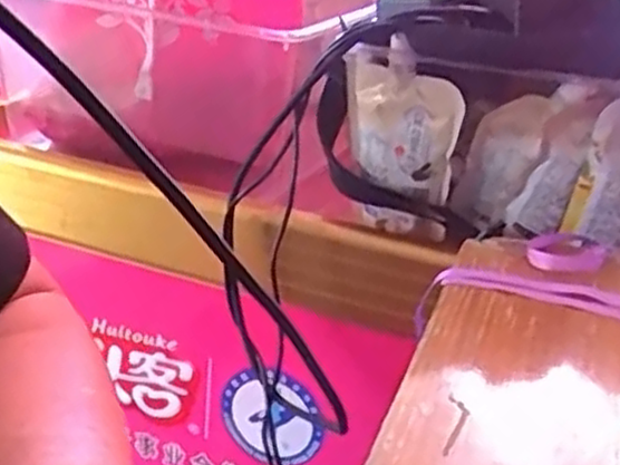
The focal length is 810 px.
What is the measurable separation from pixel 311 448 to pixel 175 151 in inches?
10.52

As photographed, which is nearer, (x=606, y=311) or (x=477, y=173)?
(x=606, y=311)

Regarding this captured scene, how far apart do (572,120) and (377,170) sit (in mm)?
142

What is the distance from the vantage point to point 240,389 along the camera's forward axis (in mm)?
663

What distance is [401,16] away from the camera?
0.541 metres

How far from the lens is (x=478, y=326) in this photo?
0.417 m

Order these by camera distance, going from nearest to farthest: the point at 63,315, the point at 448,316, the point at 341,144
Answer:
the point at 63,315 < the point at 448,316 < the point at 341,144

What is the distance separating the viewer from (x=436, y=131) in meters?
0.563

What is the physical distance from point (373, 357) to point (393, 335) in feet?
0.083

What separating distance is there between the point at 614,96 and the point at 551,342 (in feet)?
0.756

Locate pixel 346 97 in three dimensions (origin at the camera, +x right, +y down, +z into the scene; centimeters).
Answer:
(2.7, -10.1, 60.6)

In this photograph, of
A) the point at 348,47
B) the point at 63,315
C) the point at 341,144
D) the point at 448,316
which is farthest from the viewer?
the point at 341,144

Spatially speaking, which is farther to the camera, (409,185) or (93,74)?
(93,74)

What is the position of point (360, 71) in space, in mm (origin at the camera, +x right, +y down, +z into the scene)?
(37, -117, 587)

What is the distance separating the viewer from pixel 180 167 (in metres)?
0.670

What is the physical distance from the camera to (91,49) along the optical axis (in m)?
0.667

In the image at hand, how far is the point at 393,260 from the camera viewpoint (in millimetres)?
564

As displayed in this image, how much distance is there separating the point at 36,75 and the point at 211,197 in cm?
21.0

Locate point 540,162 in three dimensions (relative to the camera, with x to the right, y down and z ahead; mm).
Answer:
(161, -49, 562)

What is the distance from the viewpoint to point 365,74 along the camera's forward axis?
58.5 cm

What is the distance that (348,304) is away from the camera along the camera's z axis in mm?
585

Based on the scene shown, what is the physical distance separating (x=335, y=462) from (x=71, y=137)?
350 millimetres

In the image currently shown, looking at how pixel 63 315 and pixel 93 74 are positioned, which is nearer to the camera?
pixel 63 315
